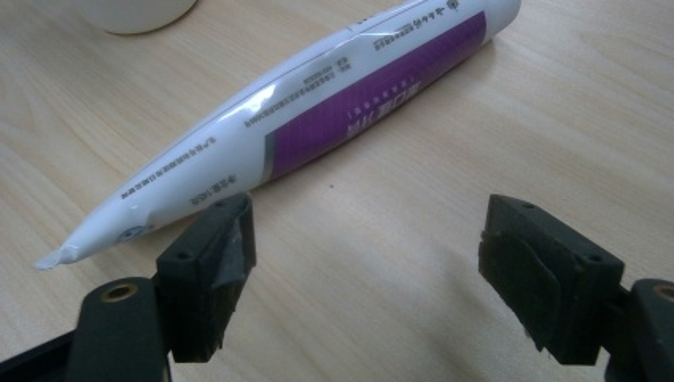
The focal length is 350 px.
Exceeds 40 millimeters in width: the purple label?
no
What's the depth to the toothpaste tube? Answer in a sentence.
It's about 125 millimeters away.
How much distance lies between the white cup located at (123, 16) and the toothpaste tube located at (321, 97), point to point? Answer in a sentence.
I'd say 125 millimeters.
